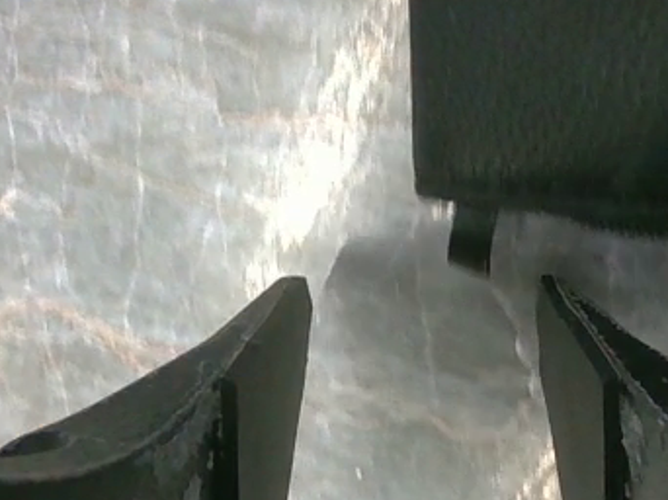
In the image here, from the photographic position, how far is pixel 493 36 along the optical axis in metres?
0.12

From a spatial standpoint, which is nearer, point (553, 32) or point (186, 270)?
point (553, 32)

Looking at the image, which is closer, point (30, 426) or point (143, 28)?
point (143, 28)

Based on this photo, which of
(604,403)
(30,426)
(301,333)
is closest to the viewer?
(604,403)

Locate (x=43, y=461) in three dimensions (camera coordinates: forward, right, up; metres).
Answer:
(0.072, -0.025, -0.018)

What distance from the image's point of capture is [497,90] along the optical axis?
122 mm

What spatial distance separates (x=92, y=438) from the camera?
8.2 centimetres

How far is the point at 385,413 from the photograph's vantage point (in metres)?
0.17

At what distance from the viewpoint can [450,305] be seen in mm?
157

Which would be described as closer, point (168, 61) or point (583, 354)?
point (583, 354)

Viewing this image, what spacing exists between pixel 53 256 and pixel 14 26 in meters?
0.05

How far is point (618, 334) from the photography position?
0.11m

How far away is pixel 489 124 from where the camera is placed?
0.406 feet

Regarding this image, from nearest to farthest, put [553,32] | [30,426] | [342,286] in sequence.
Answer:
[553,32]
[342,286]
[30,426]

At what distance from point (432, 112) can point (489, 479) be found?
81 millimetres

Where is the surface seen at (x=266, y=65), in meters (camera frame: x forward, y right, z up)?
(0.159, -0.014, 0.038)

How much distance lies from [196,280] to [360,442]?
5.1cm

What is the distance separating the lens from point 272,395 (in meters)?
0.12

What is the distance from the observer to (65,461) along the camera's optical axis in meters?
0.07

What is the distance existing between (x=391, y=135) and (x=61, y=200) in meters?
0.08

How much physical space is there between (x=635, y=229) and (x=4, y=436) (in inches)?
6.39

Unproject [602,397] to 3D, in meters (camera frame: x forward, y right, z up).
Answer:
(0.092, 0.033, -0.018)
